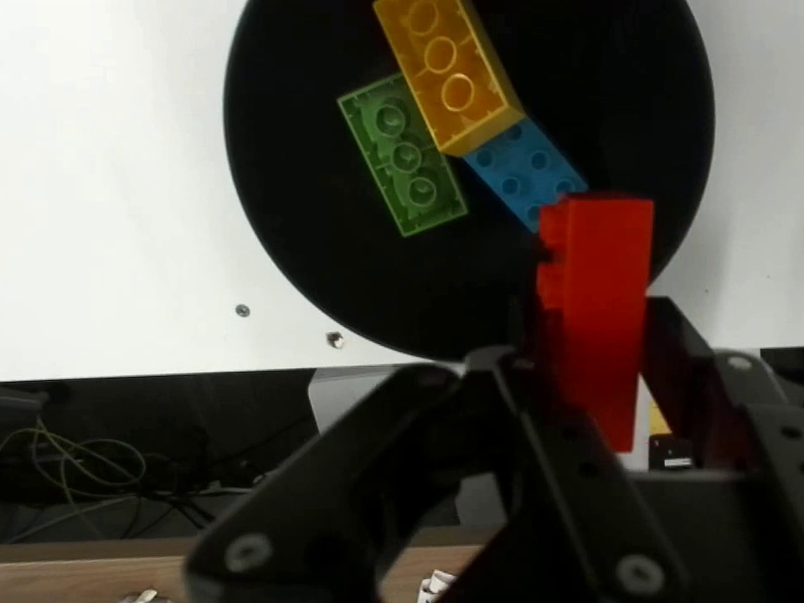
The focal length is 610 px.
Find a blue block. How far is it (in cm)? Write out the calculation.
Pixel: (521, 167)
Edge pixels: (497, 197), (555, 146)
Apparent size = √((555 - 497)² + (197 - 146)²) = 77 px
Actual size ≈ 3.1 cm
Distance from the camera = focal length × actual size / apparent size = 610 × 3.1 / 77 = 24.6 cm
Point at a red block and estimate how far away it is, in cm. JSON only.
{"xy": [607, 269], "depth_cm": 14.7}
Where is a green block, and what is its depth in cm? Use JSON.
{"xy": [404, 189], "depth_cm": 26.2}
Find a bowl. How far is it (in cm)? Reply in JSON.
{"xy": [437, 293], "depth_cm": 28.1}
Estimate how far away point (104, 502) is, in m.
1.536
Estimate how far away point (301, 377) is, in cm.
133.2
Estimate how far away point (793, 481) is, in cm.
8.5
